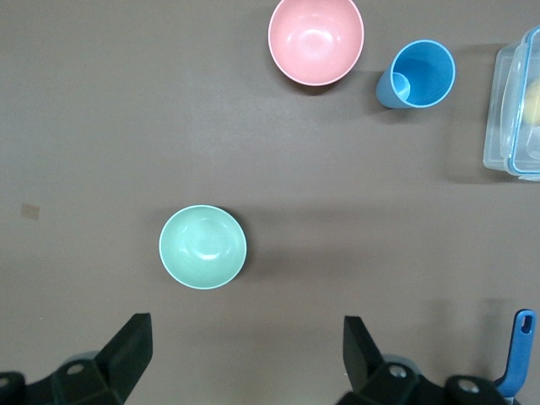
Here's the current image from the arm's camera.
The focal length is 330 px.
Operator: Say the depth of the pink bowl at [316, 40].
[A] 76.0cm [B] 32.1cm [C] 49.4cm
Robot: [C] 49.4cm
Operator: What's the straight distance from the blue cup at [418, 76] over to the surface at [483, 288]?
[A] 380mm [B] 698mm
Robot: [A] 380mm
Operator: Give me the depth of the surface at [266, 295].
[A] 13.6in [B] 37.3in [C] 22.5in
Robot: [C] 22.5in
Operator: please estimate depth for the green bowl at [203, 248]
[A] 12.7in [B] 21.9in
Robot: [B] 21.9in
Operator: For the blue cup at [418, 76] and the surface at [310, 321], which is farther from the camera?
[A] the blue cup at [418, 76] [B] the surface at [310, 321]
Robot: [B] the surface at [310, 321]
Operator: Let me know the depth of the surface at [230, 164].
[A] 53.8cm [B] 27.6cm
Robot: [A] 53.8cm
